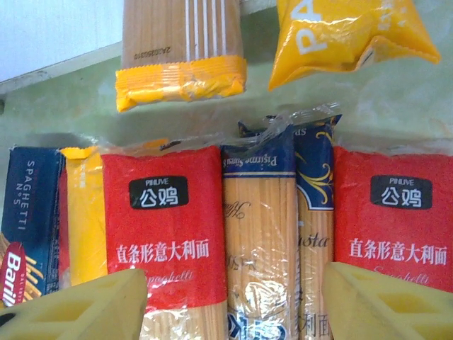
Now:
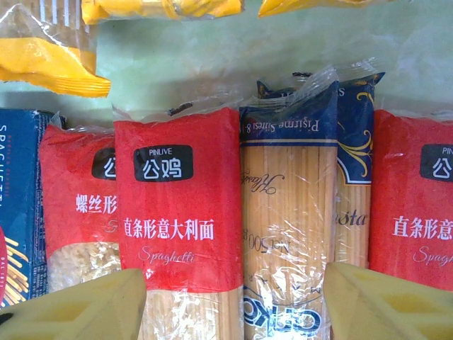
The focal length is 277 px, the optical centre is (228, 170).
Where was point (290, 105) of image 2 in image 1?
[259, 144]
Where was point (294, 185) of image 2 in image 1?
[259, 210]
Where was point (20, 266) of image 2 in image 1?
[36, 282]
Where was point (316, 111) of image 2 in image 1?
[274, 149]
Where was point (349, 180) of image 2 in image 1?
[311, 207]
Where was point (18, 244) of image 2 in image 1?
[36, 262]
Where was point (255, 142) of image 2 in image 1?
[229, 175]
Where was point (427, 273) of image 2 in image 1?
hidden
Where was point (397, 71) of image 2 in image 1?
[358, 112]
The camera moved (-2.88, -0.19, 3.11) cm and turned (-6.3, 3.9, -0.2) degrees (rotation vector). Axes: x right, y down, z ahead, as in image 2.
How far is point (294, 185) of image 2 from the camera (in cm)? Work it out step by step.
In image 1: (259, 210)
Lens distortion: small
With the camera's turn undone = (259, 210) rotated by (6.3, -3.9, 0.2) degrees = (240, 179)
Parallax in x = 240 - 294 = -54 px
Pixels from centre = 240 - 228 = 12 px
Depth = (focal length · move right - pixels from centre · move ahead) / parallax = (277 · (-2.88) - 12 · 3.11) / (-54) = (-797.76 - 37.32) / (-54) = -835.08 / (-54) = 15.5 cm
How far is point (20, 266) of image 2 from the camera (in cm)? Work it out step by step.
In image 1: (36, 282)
Lens distortion: small
With the camera's turn undone = (36, 282) rotated by (6.3, -3.9, 0.2) degrees = (14, 252)
Parallax in y = 252 - 266 = -14 px
Pixels from centre = 252 - 170 = 82 px
Depth = (focal length · move down - pixels from centre · move ahead) / parallax = (277 · (-0.19) - 82 · 3.11) / (-14) = (-52.63 - 255.02) / (-14) = -307.65 / (-14) = 22.0 cm
